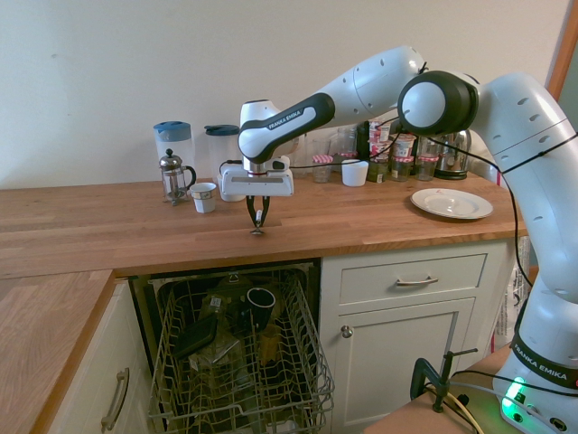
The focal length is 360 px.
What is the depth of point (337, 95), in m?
0.707
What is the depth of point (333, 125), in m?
0.741
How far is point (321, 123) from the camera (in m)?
0.726
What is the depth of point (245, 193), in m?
1.009
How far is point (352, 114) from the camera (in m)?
0.717
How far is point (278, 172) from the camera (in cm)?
97.0
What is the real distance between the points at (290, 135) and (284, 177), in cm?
23.3
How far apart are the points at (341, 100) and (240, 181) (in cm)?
39.5
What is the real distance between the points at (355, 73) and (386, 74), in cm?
6.6
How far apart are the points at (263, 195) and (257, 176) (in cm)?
5.8
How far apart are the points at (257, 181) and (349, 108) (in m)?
0.369
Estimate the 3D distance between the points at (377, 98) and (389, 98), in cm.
2.1
